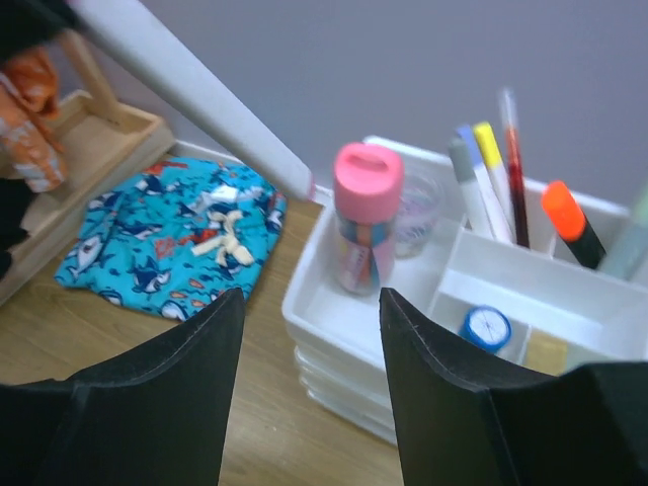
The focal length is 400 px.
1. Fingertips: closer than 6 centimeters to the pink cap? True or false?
False
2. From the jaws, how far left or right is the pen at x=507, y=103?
Right: 14.2 centimeters
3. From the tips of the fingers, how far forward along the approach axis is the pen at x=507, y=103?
~18.7 centimeters
